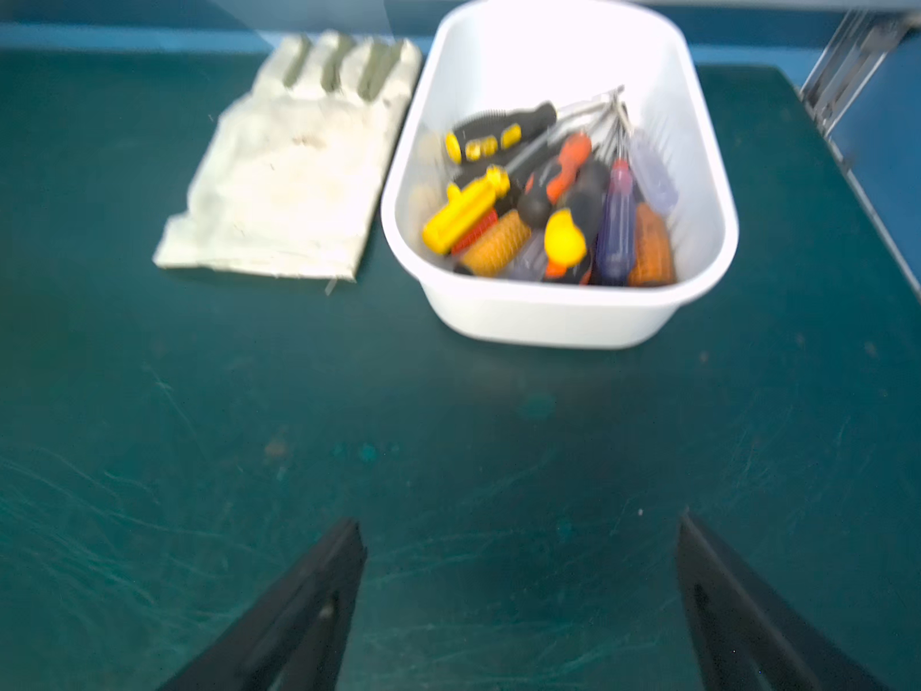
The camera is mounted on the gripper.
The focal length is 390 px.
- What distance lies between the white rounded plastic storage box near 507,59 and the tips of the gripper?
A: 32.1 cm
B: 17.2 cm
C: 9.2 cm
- A
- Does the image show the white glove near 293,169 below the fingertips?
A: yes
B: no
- B
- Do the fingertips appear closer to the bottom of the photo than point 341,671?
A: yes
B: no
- B
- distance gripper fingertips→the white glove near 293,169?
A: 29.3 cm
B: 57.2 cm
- A
